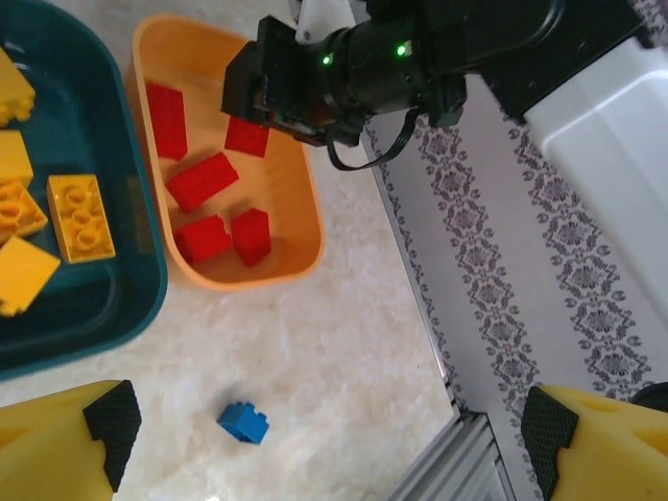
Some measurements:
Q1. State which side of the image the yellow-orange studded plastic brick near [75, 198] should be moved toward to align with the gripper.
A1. right

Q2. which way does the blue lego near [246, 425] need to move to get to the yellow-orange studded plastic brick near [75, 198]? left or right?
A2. left

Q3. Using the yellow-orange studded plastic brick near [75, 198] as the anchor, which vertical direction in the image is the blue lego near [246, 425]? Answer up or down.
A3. down

